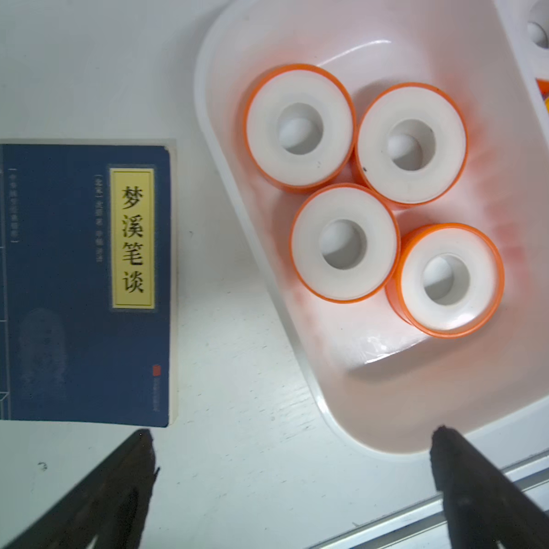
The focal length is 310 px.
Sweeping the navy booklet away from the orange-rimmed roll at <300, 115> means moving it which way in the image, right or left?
left

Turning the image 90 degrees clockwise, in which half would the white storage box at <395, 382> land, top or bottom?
bottom

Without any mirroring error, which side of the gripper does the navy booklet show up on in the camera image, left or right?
left

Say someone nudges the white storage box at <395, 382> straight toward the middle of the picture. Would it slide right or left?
left

